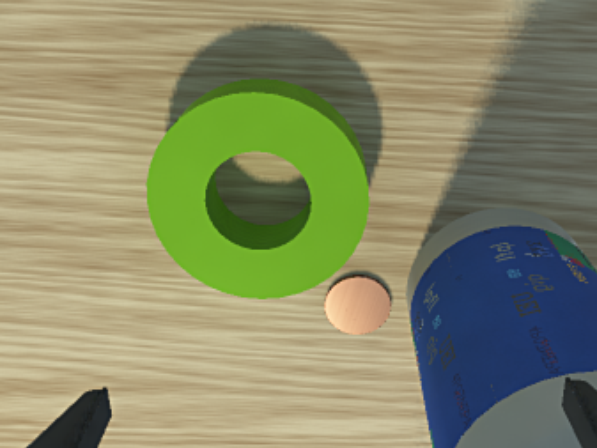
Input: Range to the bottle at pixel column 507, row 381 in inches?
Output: roughly 6 inches
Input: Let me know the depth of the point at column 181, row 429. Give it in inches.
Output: roughly 11 inches
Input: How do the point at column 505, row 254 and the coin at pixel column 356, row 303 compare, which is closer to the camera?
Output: the point at column 505, row 254
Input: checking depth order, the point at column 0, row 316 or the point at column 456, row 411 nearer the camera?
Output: the point at column 456, row 411
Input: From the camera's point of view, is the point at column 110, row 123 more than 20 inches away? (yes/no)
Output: no
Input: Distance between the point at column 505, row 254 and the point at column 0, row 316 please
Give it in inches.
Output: roughly 7 inches
